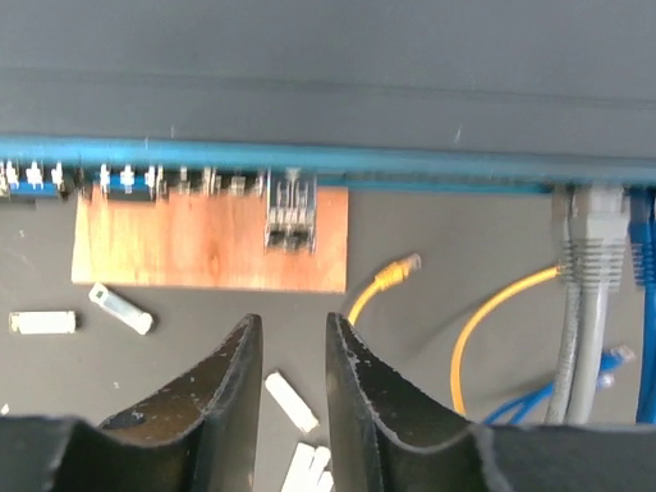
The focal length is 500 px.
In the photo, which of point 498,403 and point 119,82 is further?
point 498,403

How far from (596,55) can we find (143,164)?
0.124 m

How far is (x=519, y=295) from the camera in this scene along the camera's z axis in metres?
0.436

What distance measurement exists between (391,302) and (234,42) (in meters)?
0.324

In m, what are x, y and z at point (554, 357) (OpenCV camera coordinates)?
(0.193, 0.095, 0.433)

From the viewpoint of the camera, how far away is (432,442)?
6.4cm

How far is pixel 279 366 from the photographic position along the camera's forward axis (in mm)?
410

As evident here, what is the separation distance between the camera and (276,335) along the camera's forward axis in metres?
0.412

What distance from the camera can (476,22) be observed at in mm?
134

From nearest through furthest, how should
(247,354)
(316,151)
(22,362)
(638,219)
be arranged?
1. (247,354)
2. (316,151)
3. (638,219)
4. (22,362)

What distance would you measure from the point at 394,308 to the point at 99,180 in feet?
1.061

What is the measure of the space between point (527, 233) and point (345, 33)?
1.178 feet

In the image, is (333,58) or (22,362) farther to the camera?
(22,362)

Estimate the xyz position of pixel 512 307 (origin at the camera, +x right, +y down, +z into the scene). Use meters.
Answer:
(0.157, 0.053, 0.434)

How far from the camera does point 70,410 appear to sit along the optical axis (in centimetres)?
39.0

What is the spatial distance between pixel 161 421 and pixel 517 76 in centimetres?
12.1

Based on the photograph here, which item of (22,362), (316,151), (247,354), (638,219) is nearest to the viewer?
(247,354)

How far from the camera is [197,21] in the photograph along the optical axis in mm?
124

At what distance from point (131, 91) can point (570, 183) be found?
0.129m

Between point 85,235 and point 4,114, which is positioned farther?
point 85,235

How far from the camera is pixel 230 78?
12.5 cm

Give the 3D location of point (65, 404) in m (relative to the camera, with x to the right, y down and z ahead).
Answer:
(-0.212, 0.128, 0.390)

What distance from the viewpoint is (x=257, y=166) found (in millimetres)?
128
